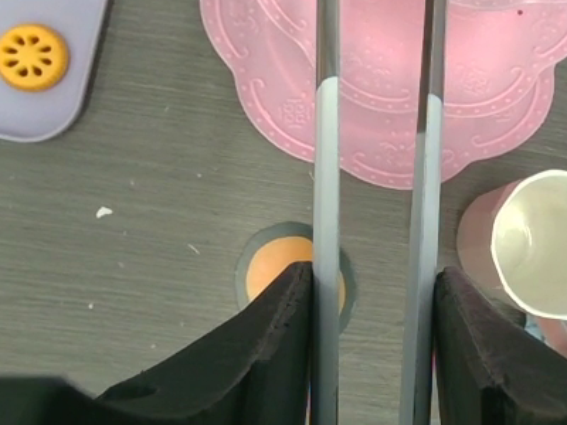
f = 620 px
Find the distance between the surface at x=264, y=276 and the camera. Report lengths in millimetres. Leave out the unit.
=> 434
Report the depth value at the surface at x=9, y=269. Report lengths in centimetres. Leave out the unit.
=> 43.9
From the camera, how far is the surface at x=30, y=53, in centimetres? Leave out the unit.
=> 43.3
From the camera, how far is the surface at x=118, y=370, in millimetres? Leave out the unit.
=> 436
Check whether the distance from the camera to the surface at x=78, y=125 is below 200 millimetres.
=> no
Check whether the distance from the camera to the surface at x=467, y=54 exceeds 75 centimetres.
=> no
